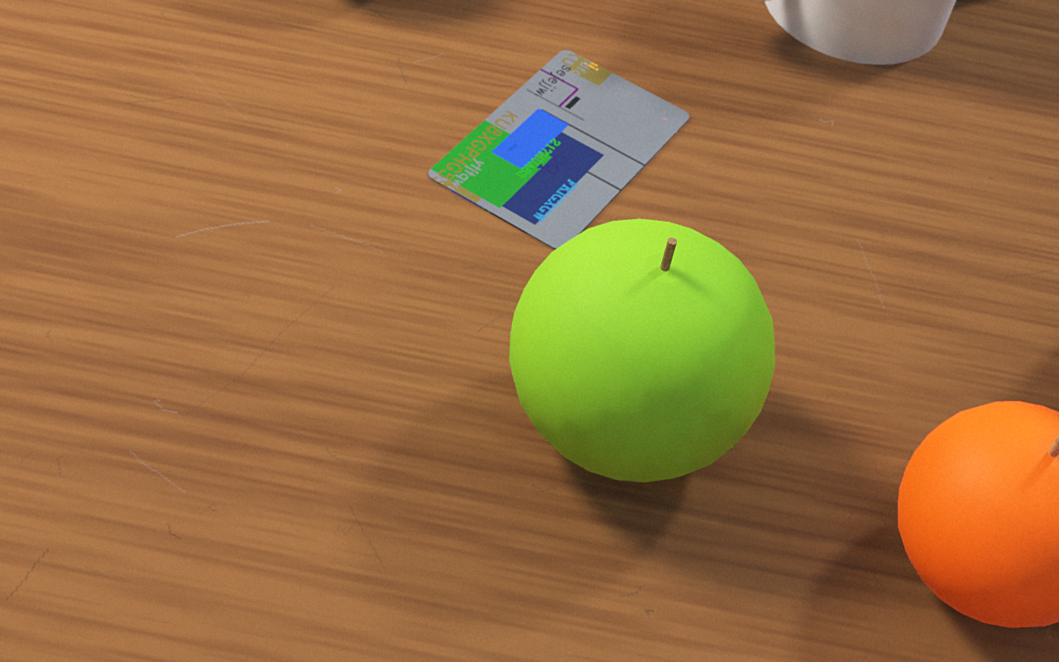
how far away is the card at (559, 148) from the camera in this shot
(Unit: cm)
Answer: 52.1 cm
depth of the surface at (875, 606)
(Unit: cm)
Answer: 42.0 cm
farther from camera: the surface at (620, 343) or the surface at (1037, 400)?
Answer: The surface at (1037, 400)
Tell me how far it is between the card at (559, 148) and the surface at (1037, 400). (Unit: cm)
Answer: 17.5 cm
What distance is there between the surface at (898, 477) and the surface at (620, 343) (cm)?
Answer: 11.1 cm
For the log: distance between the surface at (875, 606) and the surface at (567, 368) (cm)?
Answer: 11.0 cm
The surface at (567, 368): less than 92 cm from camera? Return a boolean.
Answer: True
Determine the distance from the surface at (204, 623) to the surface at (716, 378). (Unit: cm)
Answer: 14.4 cm
